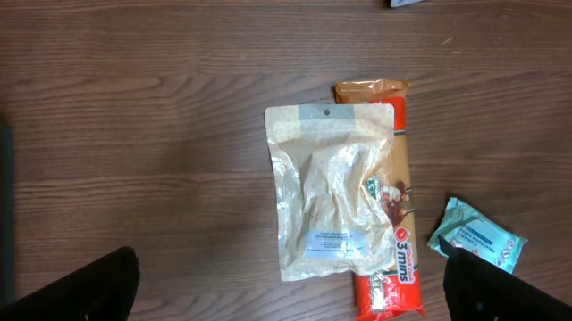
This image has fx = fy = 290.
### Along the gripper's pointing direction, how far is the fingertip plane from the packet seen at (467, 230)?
24.4 cm.

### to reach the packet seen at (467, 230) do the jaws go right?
Yes.

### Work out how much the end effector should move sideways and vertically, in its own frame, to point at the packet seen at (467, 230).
Right: 24.8 cm and down: 18.8 cm.

